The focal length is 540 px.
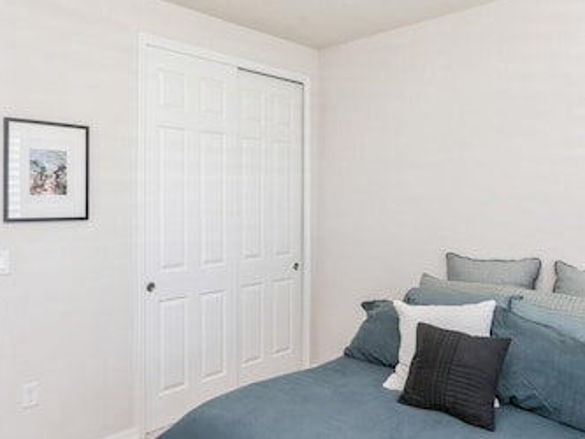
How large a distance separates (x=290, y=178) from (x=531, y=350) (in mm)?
2226

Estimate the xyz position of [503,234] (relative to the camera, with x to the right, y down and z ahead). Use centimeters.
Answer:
(121, 8, 310)

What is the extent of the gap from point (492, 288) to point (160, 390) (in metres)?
1.98

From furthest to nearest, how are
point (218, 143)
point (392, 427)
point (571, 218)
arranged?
1. point (218, 143)
2. point (571, 218)
3. point (392, 427)

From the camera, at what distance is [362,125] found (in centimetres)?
381

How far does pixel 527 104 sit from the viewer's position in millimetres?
2994

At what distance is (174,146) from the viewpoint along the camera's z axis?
323cm

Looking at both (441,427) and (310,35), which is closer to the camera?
(441,427)

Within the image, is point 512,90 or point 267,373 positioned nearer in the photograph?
point 512,90

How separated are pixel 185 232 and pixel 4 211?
107cm

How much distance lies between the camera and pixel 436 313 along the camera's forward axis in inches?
93.1

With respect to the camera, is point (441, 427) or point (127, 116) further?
point (127, 116)

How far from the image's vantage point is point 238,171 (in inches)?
142

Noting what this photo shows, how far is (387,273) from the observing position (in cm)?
369

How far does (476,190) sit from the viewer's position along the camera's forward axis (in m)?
3.22

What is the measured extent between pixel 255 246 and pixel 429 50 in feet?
5.71

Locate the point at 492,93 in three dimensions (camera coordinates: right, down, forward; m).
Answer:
(1.17, -0.74, 3.13)

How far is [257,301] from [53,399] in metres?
1.47

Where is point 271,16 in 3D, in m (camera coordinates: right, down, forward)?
(-0.13, -1.28, 3.34)

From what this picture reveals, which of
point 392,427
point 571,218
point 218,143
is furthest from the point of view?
point 218,143

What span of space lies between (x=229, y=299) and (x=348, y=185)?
1.19 meters

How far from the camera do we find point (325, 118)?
4.06 meters

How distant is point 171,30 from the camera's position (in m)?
3.15
